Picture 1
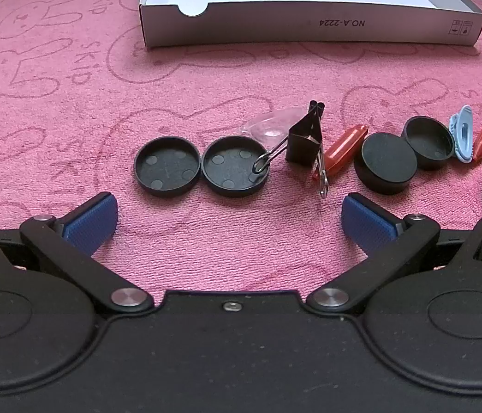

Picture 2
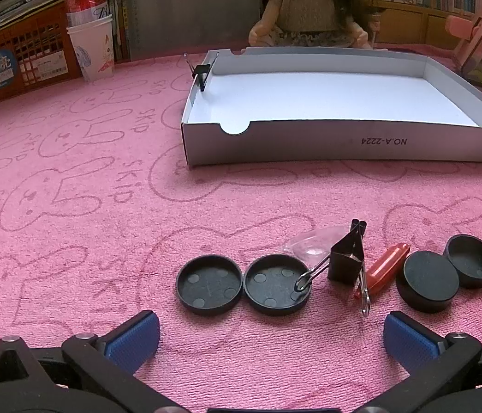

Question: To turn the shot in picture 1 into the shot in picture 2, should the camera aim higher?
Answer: yes

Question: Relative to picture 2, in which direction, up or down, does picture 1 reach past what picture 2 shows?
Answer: down

